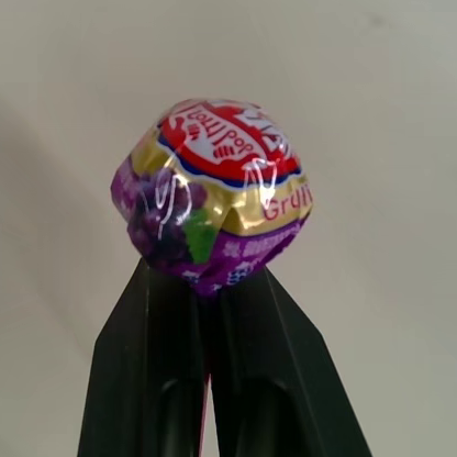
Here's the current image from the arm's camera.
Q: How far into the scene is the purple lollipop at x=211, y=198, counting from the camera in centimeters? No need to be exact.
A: The purple lollipop at x=211, y=198 has a depth from the camera of 6 cm.
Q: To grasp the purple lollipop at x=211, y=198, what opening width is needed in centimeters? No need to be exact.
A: A grasp on the purple lollipop at x=211, y=198 requires a jaw opening of about 3 cm.
